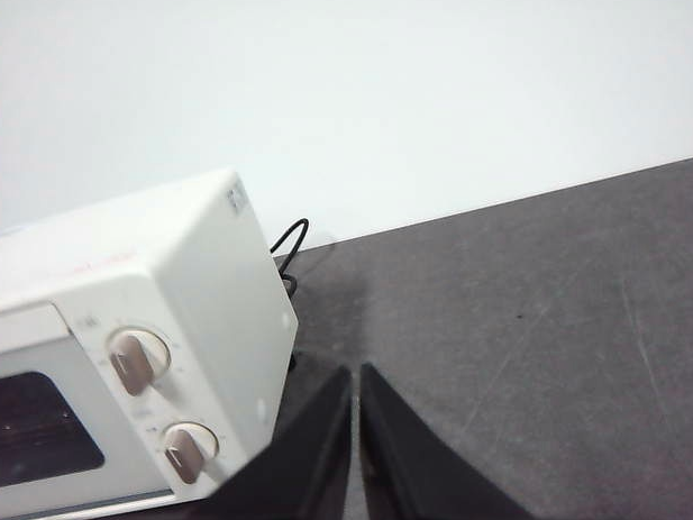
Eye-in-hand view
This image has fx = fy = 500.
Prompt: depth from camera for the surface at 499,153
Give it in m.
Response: 0.702 meters

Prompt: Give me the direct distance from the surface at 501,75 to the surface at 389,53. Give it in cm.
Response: 14.8 centimeters

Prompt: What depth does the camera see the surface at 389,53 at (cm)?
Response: 65.2 centimeters

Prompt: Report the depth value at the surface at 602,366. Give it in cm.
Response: 40.0 centimeters

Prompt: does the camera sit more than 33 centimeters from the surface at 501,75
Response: yes

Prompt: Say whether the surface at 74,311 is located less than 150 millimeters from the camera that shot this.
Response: no

